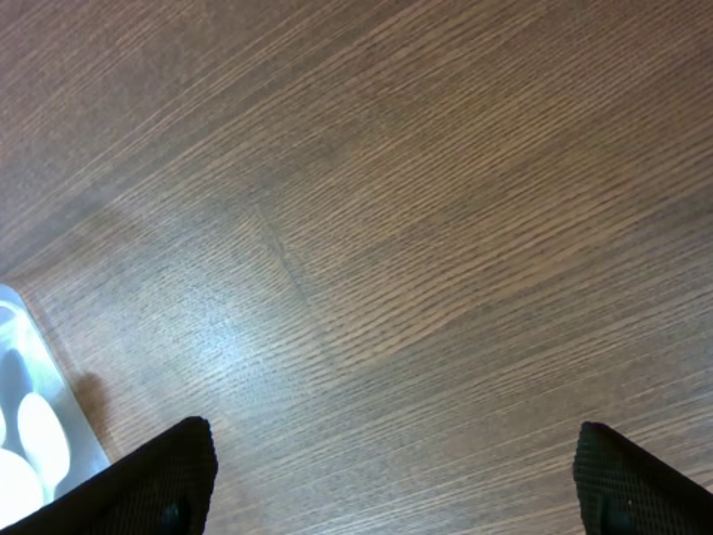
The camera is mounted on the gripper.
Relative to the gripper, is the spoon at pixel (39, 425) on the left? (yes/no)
Yes.
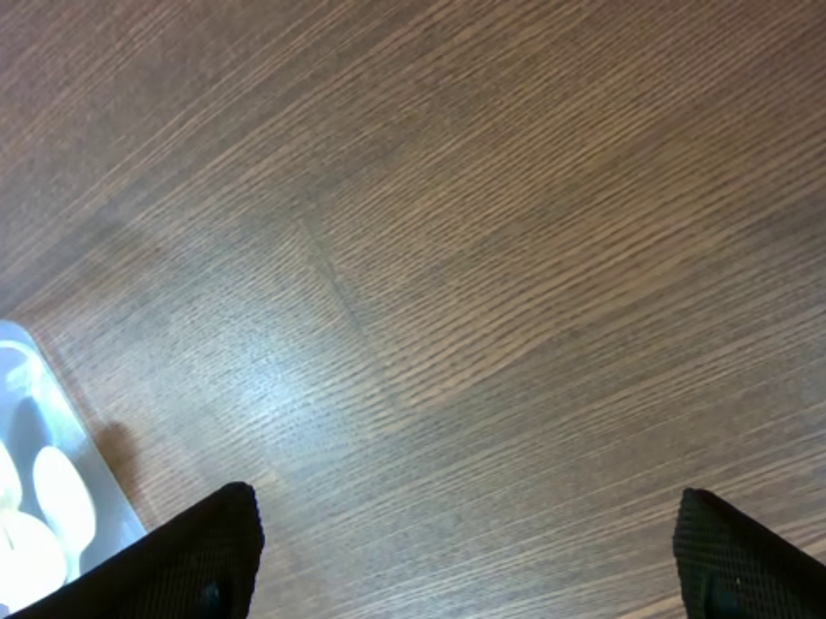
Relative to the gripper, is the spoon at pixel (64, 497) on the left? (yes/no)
Yes.
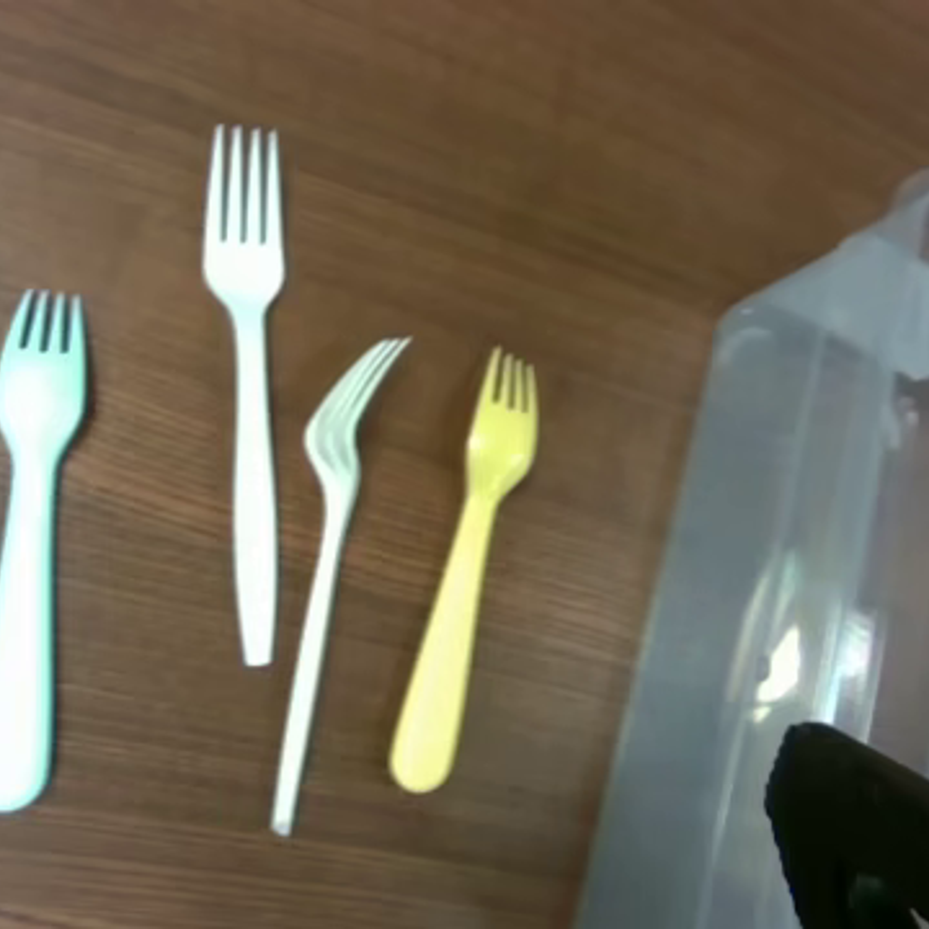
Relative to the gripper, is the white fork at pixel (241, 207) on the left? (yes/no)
Yes.
